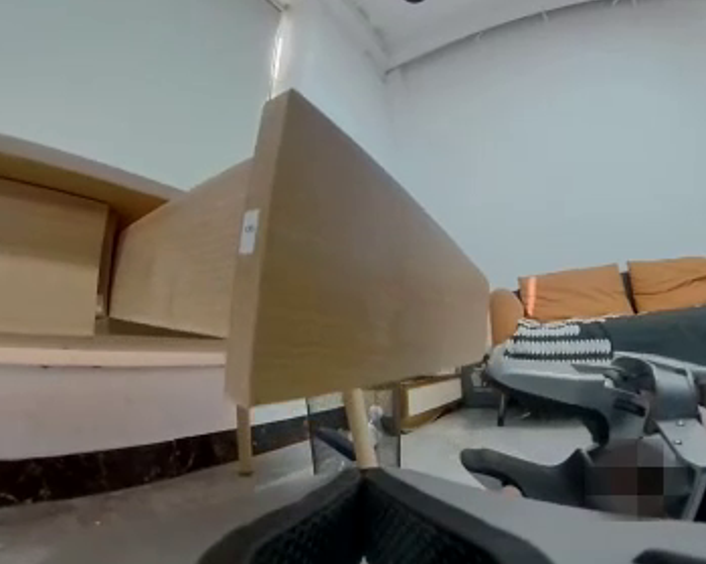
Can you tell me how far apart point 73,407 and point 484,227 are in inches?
79.91

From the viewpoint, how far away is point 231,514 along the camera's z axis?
0.443 meters

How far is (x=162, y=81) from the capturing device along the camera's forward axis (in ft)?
3.207

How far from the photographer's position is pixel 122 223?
0.255 metres

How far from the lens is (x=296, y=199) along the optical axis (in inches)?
4.93

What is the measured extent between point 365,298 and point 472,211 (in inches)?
76.38

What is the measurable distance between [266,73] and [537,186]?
5.500ft

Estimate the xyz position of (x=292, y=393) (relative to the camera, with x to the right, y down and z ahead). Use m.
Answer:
(-0.024, 0.044, 0.114)

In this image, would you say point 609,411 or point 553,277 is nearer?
point 609,411

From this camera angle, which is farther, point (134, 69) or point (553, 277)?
point (553, 277)

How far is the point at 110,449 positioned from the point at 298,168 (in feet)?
2.483

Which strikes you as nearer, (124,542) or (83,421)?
(124,542)

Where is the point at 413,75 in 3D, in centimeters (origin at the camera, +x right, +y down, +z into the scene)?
(50.0, -173.9, 232.6)

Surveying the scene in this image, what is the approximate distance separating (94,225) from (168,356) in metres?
0.565

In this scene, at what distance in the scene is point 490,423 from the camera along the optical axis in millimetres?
1112

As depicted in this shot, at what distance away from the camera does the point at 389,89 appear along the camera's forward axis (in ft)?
7.939

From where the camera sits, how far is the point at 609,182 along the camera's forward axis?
1.449m

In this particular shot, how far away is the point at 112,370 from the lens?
0.560 meters

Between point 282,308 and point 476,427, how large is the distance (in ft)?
3.977

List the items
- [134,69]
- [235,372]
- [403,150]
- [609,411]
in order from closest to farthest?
[235,372] < [609,411] < [134,69] < [403,150]

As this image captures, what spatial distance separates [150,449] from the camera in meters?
0.577

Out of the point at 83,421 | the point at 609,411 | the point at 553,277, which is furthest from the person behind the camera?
the point at 553,277

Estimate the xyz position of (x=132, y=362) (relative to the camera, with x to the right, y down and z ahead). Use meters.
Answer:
(-0.511, 0.176, 0.598)
